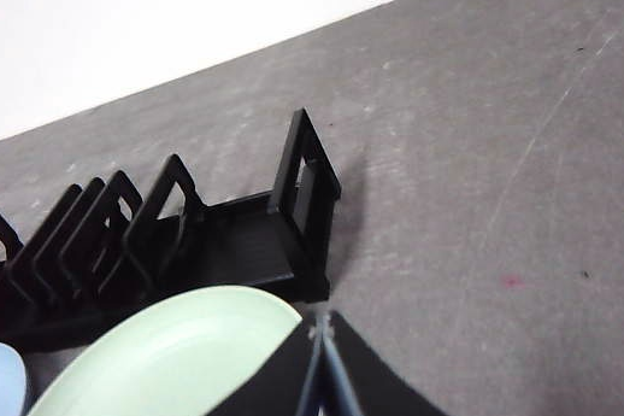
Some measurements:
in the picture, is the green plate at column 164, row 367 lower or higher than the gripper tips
In the picture, the green plate at column 164, row 367 appears lower than the gripper tips.

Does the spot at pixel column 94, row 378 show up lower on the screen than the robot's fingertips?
Yes.

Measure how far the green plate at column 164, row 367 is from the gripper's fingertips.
9.8 in, roughly.

